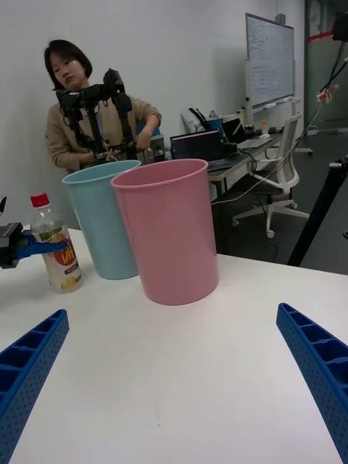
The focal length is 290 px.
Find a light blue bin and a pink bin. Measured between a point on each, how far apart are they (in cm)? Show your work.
Light blue bin: pixel (105, 217), depth: about 54.7 cm
Pink bin: pixel (171, 233), depth: about 43.9 cm
Gap in the image plane: about 13.0 cm
Depth gap = 54.7 - 43.9 = 10.8 cm
Straight-line distance = sqrt(gap in the image plane^2 + depth gap^2) = sqrt(13.0^2 + 10.8^2) = 16.9 cm
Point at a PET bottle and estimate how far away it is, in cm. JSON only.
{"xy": [56, 250], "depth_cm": 55.9}
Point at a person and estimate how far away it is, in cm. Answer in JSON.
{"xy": [61, 135], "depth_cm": 152.5}
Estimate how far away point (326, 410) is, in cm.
10.1
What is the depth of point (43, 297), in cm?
59.1
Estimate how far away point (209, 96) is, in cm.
285.9
